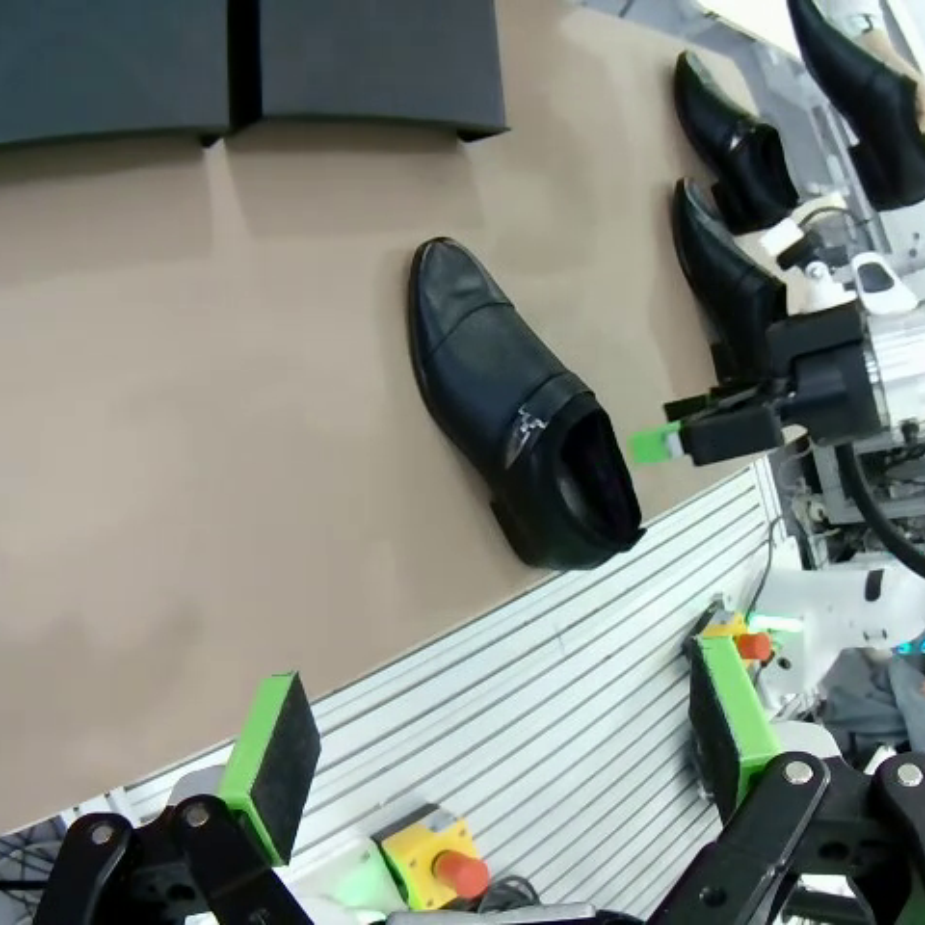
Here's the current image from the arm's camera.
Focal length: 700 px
Q1. How long is the black leather shoe at x=519, y=415 please?
A. 27.0cm
B. 48.8cm
A1. A

Q2. To pick up the black leather shoe at x=519, y=415, how wide is it across?
A. 15.2cm
B. 9.8cm
A2. B

